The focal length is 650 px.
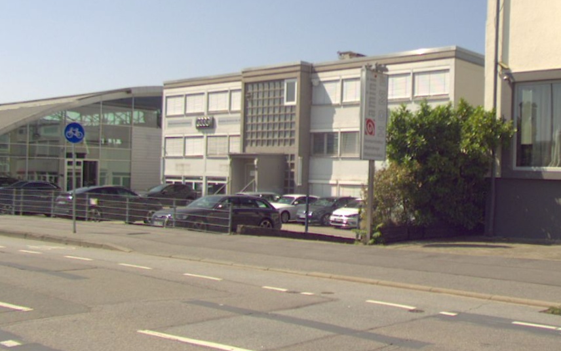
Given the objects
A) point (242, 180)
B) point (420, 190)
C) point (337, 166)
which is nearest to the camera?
point (420, 190)

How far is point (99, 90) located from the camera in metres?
60.9

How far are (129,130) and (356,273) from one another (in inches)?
1953

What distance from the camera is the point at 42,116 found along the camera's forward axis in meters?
52.9

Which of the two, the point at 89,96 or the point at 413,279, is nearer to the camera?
the point at 413,279

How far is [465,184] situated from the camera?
57.2 feet

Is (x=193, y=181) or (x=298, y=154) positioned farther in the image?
(x=193, y=181)

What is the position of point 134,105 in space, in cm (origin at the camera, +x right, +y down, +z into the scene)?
(-1275, -598, 5875)

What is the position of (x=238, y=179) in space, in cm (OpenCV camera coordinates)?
(-253, 25, 4102)

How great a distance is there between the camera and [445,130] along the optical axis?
1638 centimetres

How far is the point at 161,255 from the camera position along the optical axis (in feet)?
48.5

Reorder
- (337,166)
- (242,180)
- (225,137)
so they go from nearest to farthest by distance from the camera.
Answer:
(337,166) → (242,180) → (225,137)

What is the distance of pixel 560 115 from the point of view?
650 inches

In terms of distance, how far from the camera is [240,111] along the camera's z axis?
141 feet

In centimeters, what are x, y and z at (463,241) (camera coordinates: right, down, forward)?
(490, 169, 1708)

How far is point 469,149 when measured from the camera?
15951 mm

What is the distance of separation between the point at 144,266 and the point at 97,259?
70.5 inches

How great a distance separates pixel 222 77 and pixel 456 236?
30803 millimetres

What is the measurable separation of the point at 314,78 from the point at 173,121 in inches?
564

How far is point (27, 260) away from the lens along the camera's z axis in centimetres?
1327

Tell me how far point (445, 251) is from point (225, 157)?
108 feet

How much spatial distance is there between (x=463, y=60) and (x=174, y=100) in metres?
24.0

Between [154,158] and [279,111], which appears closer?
[279,111]
